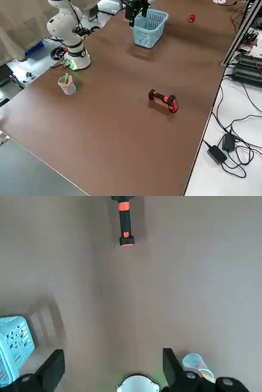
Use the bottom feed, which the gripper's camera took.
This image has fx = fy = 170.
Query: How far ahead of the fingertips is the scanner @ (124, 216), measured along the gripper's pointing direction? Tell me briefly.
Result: The scanner @ (124, 216): 14.5 inches.
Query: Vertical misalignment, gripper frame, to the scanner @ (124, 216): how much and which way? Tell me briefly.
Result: Just 9.2 inches up.
